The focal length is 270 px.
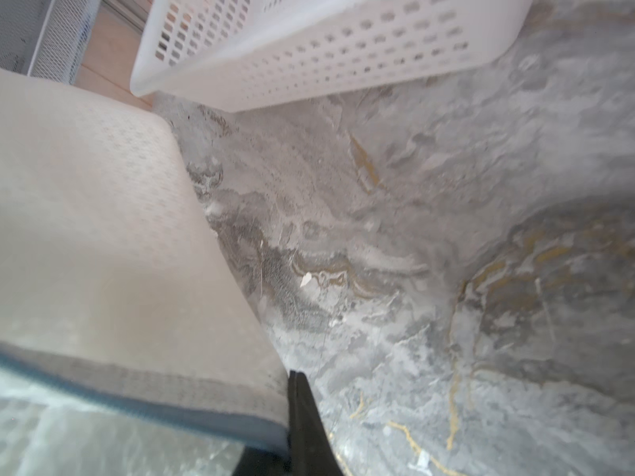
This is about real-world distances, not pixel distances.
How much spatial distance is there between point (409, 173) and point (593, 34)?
0.099m

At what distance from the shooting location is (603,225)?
13.1 cm

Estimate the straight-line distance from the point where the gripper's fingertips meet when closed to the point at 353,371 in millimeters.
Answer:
93

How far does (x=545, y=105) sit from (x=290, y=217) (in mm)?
173

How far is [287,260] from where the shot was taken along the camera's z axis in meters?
0.227

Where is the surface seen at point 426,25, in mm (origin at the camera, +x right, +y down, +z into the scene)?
(52, -97, 135)

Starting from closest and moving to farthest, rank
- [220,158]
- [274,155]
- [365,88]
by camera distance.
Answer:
[365,88] < [274,155] < [220,158]

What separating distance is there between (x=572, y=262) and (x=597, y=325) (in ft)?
0.083

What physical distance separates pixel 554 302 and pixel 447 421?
2.90 inches

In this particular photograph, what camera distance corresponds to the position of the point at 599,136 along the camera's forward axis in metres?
0.137

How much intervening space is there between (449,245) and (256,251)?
162mm

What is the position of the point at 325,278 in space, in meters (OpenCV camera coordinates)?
(0.004, 0.028, 0.203)

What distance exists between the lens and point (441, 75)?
0.604 feet

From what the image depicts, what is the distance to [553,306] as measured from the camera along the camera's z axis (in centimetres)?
13.4

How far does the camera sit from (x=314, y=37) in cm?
14.4

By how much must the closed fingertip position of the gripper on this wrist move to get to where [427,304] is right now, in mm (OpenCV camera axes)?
(72, -14, 66)

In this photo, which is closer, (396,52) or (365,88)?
(396,52)

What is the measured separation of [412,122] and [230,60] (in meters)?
0.124

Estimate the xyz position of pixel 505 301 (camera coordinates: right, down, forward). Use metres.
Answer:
(0.092, 0.029, 0.143)

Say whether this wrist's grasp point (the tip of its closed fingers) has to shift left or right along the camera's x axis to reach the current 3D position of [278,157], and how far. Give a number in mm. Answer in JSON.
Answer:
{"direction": "left", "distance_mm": 30}

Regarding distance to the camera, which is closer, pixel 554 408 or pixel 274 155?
pixel 554 408

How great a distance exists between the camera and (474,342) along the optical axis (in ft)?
0.480

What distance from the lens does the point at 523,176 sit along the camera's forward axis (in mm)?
149

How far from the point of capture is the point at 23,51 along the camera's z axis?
1.288 feet

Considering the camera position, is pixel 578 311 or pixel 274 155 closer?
pixel 578 311

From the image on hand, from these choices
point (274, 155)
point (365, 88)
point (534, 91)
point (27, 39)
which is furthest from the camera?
point (27, 39)

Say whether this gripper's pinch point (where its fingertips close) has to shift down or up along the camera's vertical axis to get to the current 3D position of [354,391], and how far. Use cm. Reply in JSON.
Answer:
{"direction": "down", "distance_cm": 4.2}
